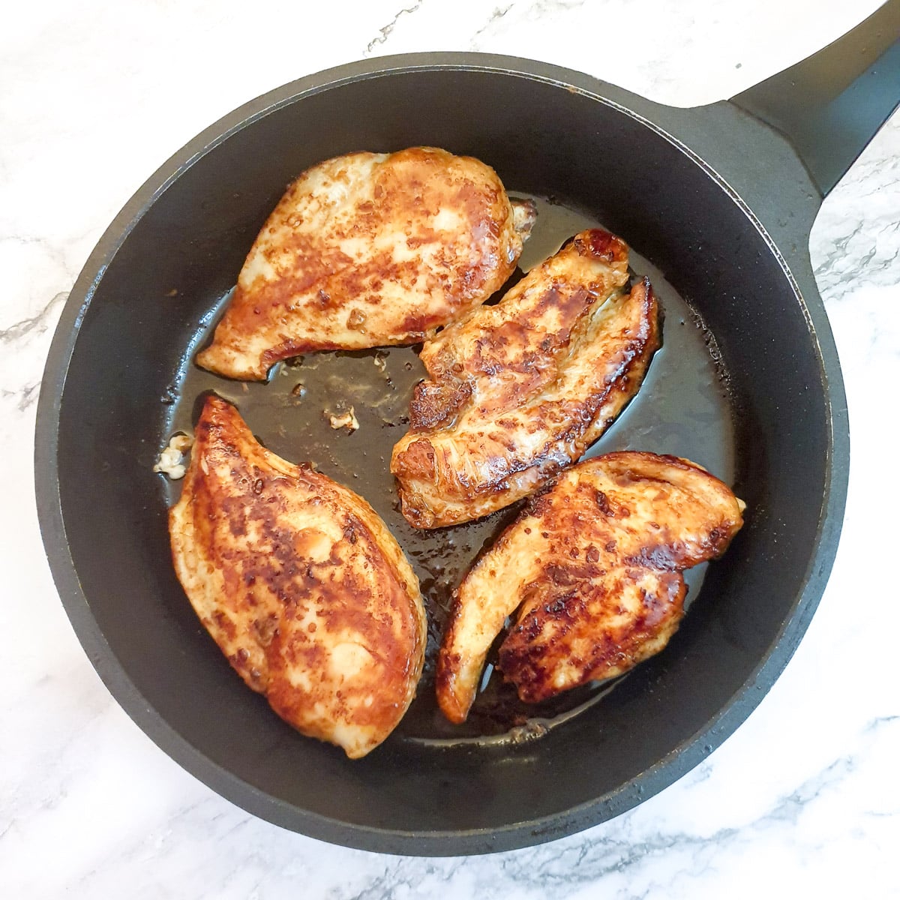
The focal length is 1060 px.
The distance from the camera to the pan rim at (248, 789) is 36 centimetres.
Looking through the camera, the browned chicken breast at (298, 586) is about 39 centimetres away.
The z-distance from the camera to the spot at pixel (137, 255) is 40 centimetres.
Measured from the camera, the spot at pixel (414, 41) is 44 centimetres away.
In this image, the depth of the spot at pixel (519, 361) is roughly 41 centimetres.
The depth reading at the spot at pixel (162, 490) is 43 centimetres.
